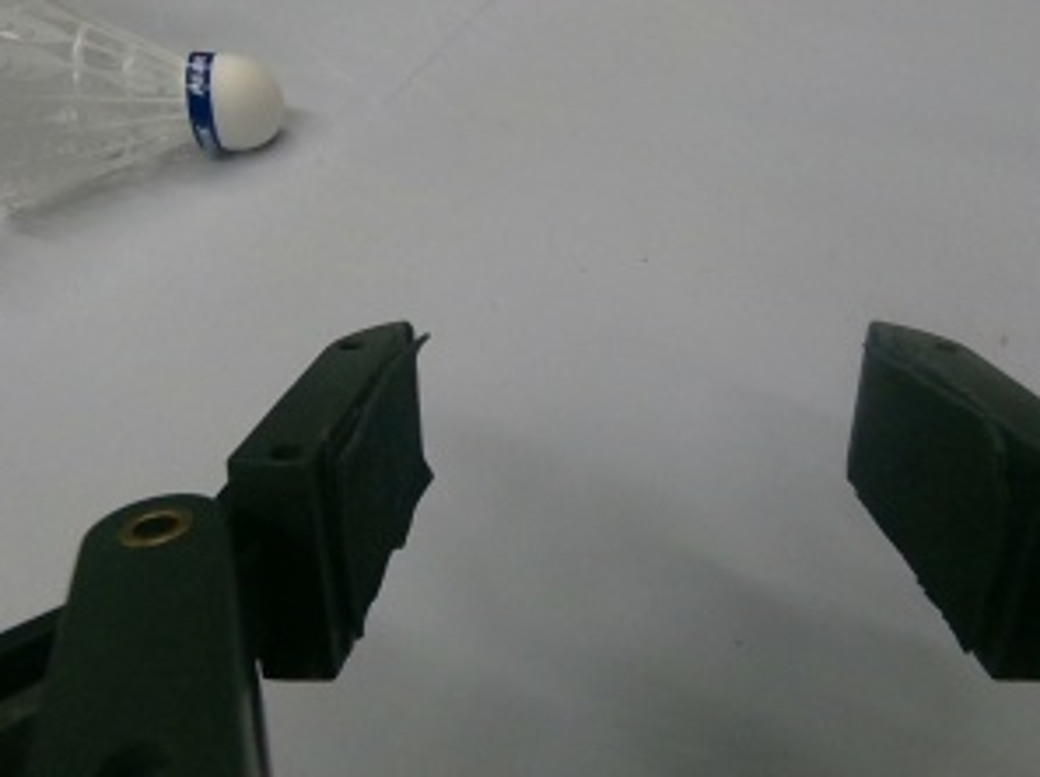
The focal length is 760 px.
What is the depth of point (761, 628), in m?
0.116
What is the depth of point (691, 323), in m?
0.158
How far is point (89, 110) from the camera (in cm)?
19.1
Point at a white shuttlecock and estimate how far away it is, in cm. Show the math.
Pixel: (50, 103)
Edges: (39, 202), (103, 24)
Apparent span = √((103 - 39)² + (202 - 24)²) = 189 px
Physical span ≈ 4.9 cm
Depth = focal length · physical span / apparent span = 760 · 4.9 / 189 = 19.7 cm
